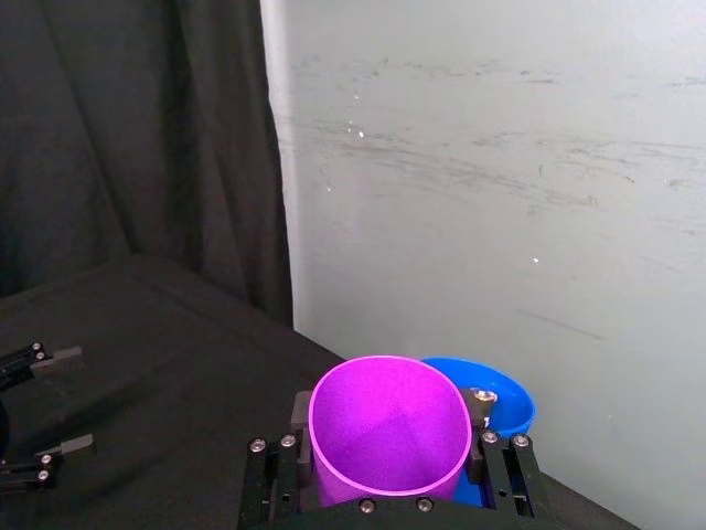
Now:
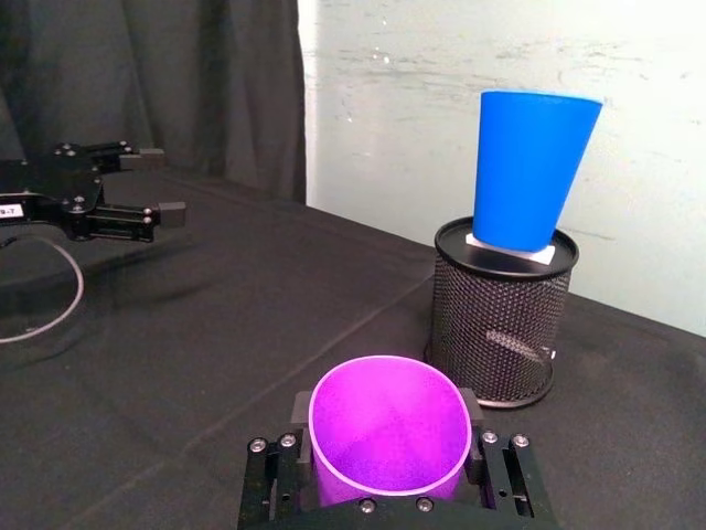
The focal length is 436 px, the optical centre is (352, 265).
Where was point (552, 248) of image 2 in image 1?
out of view
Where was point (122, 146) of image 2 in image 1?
[35, 351]
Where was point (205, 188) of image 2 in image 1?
[172, 289]
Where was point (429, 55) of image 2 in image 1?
[404, 134]
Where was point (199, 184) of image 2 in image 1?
[167, 283]
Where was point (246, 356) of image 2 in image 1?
out of view
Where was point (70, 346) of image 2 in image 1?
out of view
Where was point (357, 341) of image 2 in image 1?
out of view
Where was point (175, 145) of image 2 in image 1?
[147, 230]
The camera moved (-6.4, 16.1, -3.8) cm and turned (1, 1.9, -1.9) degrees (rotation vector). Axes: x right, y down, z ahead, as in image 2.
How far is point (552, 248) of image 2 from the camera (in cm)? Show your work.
In image 1: out of view, so can't triangulate
Depth ≈ 25.2 cm
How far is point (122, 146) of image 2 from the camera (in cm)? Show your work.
In image 1: (35, 351)
Lens distortion: small
Corrected for the turn = (35, 351) rotated by (-1, -1.9, 1.9) degrees = (8, 350)
Disparity in y = 350 − 146 = 204 px
Pixels from centre = 350 − 265 = 85 px
Depth = (focal length × move down − pixels from centre × move ahead) / disparity = (436 × 16.1 − 85 × (-3.8)) / 204 = (7019.6 − (-323)) / 204 = 7342.6 / 204 = 36.0 cm
